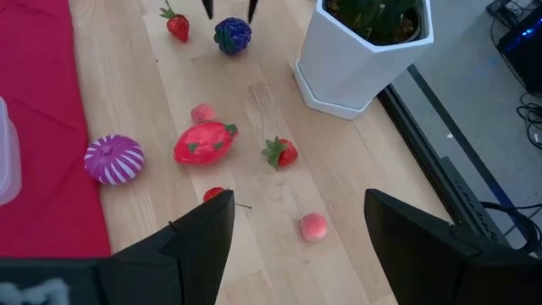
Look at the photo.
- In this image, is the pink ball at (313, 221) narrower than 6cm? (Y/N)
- Y
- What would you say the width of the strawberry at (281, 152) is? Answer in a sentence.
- The physical width of the strawberry at (281, 152) comes out to 3.4cm.
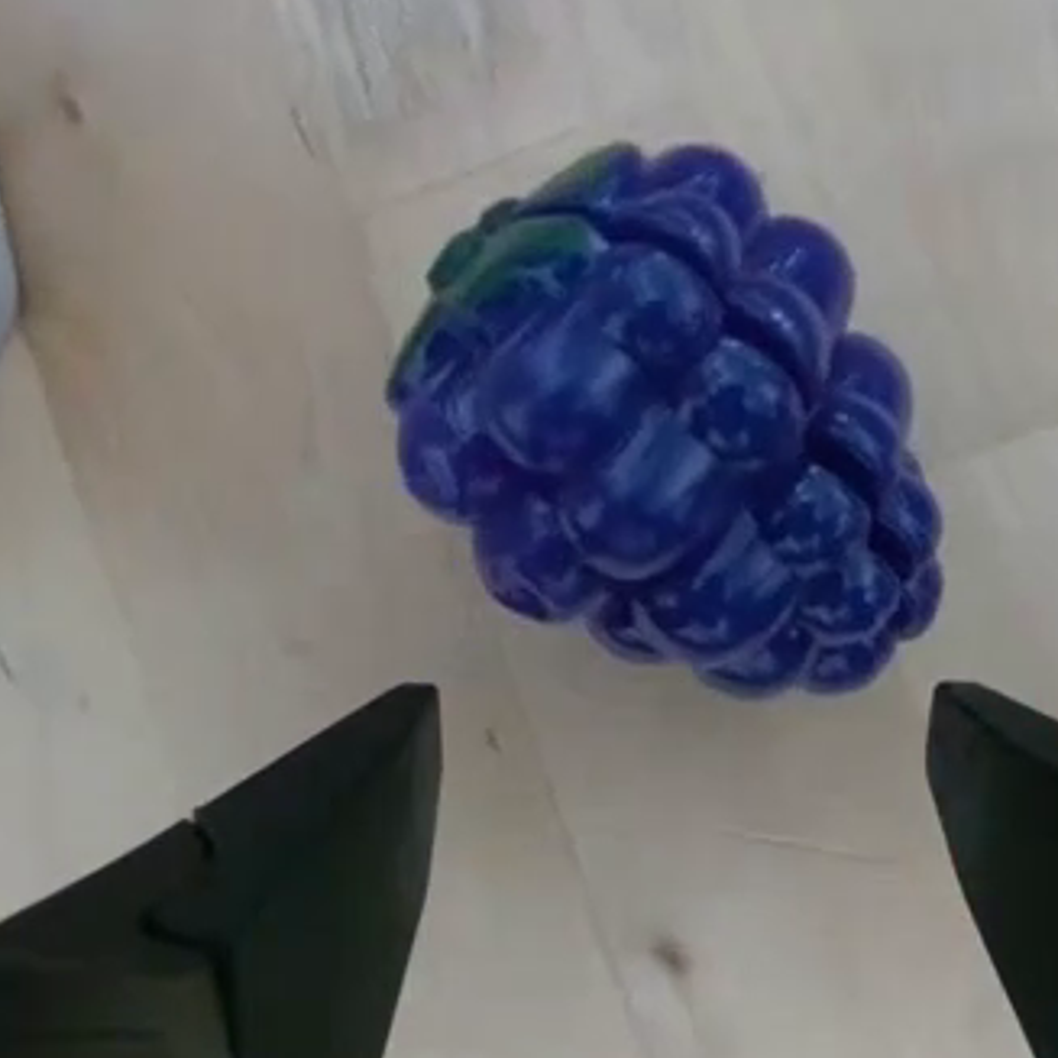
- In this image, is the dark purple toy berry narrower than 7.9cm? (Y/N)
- Y
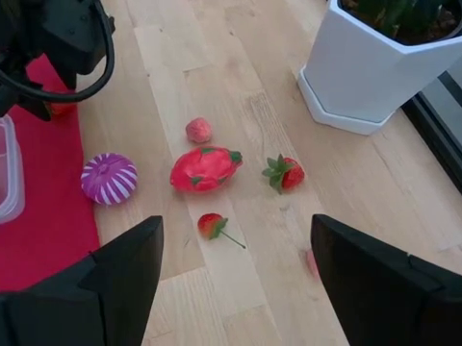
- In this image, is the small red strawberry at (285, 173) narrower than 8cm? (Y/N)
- Y
